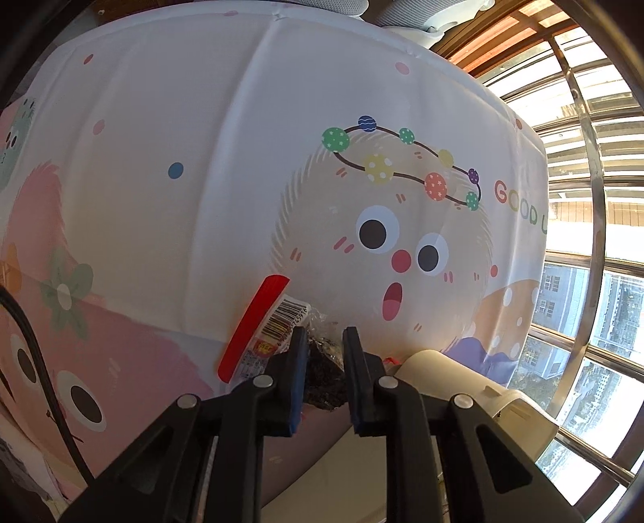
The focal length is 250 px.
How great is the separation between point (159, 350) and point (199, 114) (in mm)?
153

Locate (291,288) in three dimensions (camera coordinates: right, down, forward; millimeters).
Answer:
(-17, 9, 144)

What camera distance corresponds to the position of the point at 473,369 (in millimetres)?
187

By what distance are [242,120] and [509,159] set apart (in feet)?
0.763

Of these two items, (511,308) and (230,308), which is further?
(511,308)

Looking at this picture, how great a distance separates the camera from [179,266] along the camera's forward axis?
5.10 inches

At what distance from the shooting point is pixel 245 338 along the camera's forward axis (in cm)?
13.1

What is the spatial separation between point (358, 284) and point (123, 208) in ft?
0.523

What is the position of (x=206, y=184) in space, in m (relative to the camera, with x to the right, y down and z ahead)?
(-0.066, -0.051, 0.126)

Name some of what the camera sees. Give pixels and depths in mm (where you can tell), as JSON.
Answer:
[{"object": "crinkly clear-film snack packet", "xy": [278, 326]}, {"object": "cartoon-printed tablecloth", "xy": [201, 201], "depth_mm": 127}]

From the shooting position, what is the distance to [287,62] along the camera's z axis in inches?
4.81

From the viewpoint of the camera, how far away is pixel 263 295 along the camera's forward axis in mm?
134

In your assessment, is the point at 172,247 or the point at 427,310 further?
the point at 427,310

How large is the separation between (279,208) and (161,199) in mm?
74

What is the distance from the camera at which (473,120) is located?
154 mm

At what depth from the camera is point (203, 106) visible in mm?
117

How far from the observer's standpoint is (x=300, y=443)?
6.35 inches
